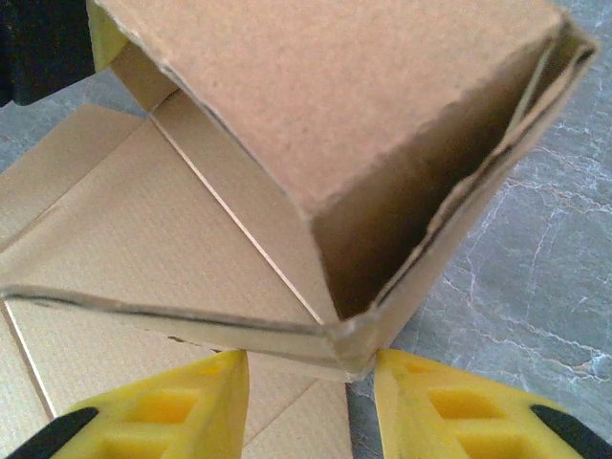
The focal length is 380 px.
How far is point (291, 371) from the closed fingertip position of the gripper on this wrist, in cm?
8.6

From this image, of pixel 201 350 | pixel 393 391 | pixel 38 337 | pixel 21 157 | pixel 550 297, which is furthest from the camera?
pixel 21 157

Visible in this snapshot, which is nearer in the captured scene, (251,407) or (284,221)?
(251,407)

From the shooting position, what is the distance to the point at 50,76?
0.509ft

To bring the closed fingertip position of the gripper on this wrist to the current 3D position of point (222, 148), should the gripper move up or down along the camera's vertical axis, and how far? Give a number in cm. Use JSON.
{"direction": "up", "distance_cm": 8.1}

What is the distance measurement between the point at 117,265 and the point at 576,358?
23.0cm

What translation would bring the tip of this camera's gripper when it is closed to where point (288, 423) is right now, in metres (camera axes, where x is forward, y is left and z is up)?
(0.075, 0.010, -0.054)

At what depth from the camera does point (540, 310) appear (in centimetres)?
15.9

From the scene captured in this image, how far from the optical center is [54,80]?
0.159 meters

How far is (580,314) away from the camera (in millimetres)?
155

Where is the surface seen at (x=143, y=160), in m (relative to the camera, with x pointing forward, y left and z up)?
(0.232, 0.104, 0.041)

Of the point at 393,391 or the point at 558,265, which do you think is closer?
the point at 393,391

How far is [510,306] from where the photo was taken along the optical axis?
162 millimetres

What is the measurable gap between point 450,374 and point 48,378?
0.714ft

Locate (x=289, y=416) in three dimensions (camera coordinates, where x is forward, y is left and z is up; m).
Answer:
(0.169, 0.009, -0.086)

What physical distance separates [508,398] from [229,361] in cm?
5.6

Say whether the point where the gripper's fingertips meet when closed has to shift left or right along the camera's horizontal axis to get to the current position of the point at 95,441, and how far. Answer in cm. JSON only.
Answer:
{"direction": "left", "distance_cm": 3.3}

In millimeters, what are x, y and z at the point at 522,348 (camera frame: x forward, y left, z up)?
(156, -90, -52)

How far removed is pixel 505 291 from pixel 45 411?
239mm

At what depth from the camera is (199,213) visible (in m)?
0.212

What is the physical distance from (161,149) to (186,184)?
0.108ft

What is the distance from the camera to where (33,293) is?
0.211 meters

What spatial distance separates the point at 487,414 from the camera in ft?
0.221

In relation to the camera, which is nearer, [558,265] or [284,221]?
[558,265]

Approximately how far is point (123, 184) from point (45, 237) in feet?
0.199

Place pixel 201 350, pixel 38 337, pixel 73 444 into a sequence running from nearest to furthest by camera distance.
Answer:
pixel 73 444, pixel 201 350, pixel 38 337

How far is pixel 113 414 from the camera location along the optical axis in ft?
0.206
